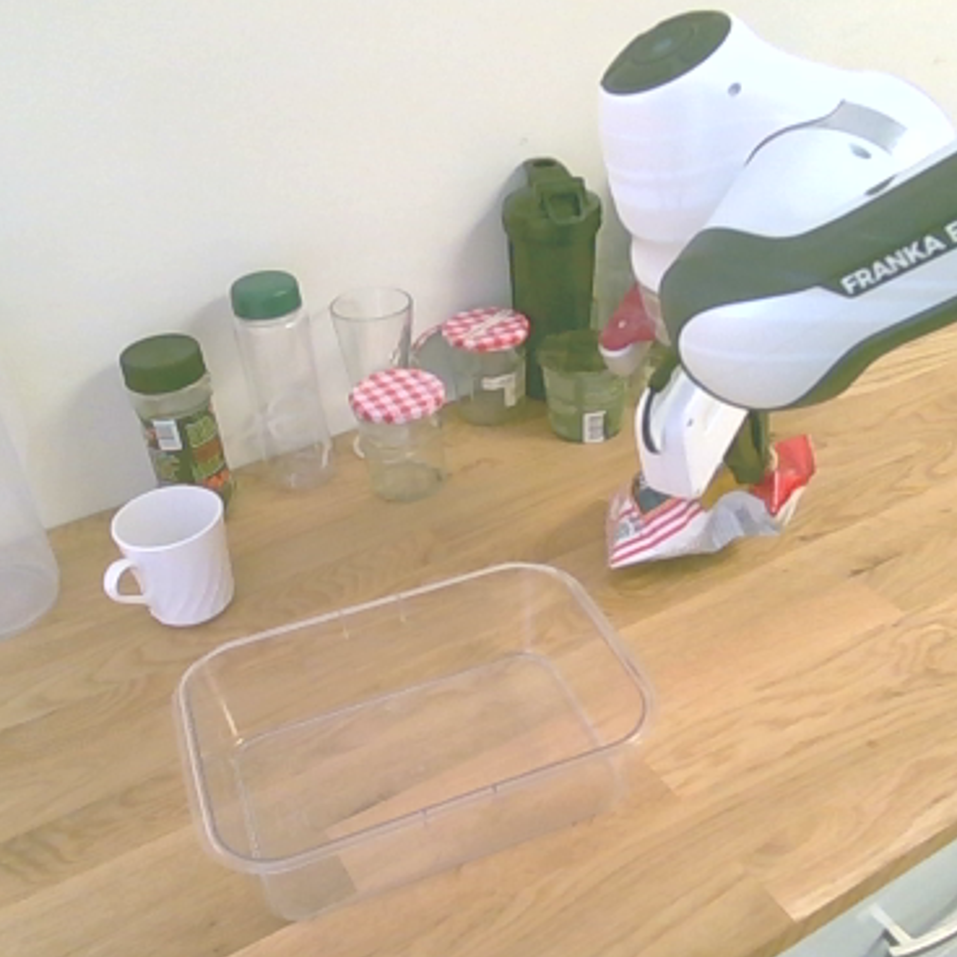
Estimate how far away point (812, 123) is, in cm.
47.7
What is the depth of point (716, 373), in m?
0.474
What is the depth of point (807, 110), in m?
0.477
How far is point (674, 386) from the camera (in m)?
0.609
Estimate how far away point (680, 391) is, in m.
0.607
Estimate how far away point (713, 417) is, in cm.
63.3
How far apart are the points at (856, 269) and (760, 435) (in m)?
0.326
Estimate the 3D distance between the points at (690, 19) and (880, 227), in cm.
18.8
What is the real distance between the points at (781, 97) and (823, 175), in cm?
5.2
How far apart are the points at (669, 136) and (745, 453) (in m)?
0.277
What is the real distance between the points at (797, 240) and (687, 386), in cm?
18.7
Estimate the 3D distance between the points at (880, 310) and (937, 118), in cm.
13.0
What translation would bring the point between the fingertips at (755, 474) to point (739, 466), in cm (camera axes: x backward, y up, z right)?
2.1, 0.4, -1.7
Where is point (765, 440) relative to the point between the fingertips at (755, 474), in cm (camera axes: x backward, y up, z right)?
3.2, 2.2, -0.1
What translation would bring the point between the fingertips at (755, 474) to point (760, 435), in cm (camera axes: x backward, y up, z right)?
4.3, 2.5, -0.8
